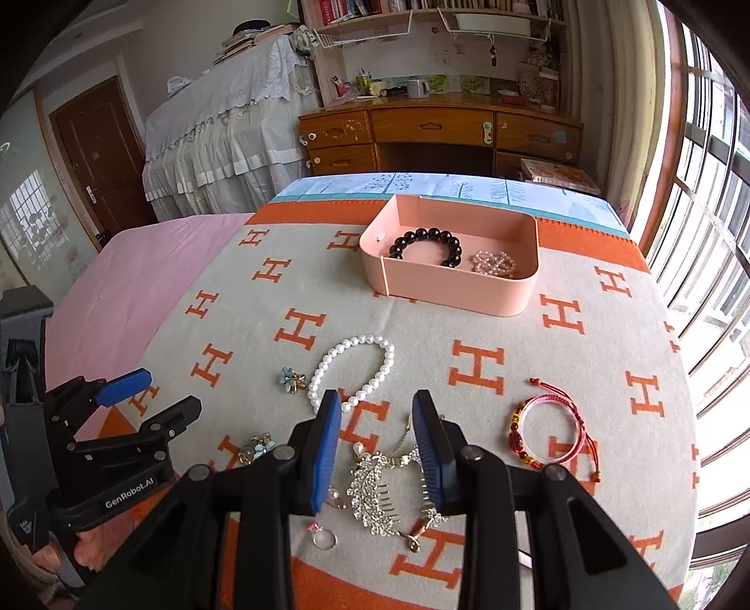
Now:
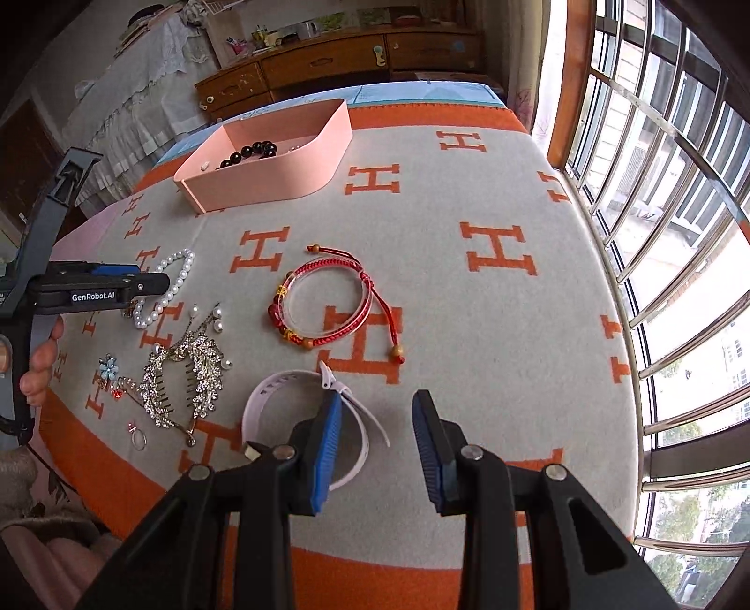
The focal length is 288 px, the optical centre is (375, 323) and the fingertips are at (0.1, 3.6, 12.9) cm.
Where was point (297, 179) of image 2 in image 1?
[511, 302]
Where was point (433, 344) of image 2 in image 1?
[613, 469]
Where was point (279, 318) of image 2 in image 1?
[521, 446]
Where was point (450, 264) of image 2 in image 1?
[621, 408]
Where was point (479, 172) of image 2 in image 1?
[631, 321]
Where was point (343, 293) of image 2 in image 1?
[561, 426]
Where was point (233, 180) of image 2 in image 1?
[441, 281]
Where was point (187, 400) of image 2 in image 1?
[419, 511]
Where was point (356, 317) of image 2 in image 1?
[574, 449]
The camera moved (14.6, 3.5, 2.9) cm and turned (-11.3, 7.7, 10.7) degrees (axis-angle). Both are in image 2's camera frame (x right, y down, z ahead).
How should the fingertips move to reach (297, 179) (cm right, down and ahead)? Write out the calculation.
Same point in image 1: (511, 302)
Lens distortion: too large to triangulate
Estimated depth ≈ 21.2 cm
Right of the camera ≈ -6.5 cm
Down from the camera ≈ -12.0 cm
From the fingertips = (right, down, depth) − fingertips = (-6.5, -12.0, 21.2) − (0.1, 3.6, 12.9) = (-6.6, -15.6, 8.3) cm
Between the fingers? no
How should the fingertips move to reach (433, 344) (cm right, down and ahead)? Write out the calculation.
Same point in image 1: (613, 469)
Lens distortion: too large to triangulate
Estimated depth ≈ 15.3 cm
Right of the camera = (x − centre x) × depth / focal length = (433 − 375) × 15.3 / 288 = 3.1 cm
Down from the camera = (y − centre y) × depth / focal length = (344 − 323) × 15.3 / 288 = 1.1 cm
From the fingertips = (right, down, depth) − fingertips = (3.1, 1.1, 15.3) − (0.1, 3.6, 12.9) = (3.0, -2.5, 2.4) cm
Between the fingers? no
